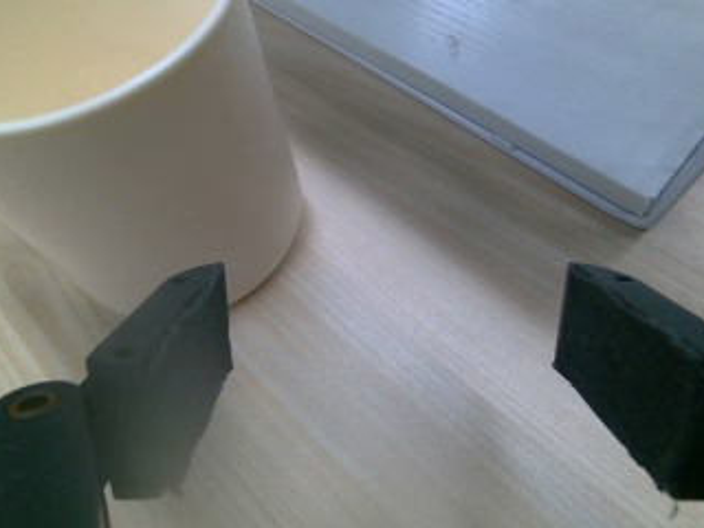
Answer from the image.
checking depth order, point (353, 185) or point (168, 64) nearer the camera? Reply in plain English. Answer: Of point (353, 185) and point (168, 64), nearest the camera position is point (168, 64).
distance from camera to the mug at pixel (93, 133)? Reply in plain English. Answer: The range from the camera to the mug at pixel (93, 133) is 8.6cm.
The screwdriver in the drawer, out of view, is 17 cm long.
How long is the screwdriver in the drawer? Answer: The screwdriver is 17 cm long.
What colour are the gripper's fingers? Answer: Black or very dark grey
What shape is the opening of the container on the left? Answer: The opening is round.
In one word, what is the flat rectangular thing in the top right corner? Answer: Book
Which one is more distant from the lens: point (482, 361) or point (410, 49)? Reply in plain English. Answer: Measured from the camera, the farther of point (482, 361) and point (410, 49) is point (410, 49).
